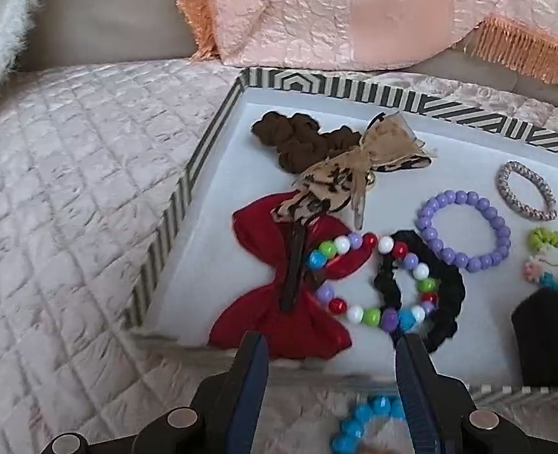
| Distance (the surface at (257, 278), the surface at (446, 288)) (cm) | 10.7 |
| the surface at (105, 300) depth from viewpoint (cm) | 21.5 |
| the surface at (162, 108) to the tan ribbon bow seen at (355, 167) straight line (cm) | 19.6 |
| camera proximity the surface at (42, 124) vs the red bow | red bow |
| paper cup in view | no |
| pixel of the striped-rim white tray | (180, 206) |
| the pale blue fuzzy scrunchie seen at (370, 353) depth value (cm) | not in this picture |
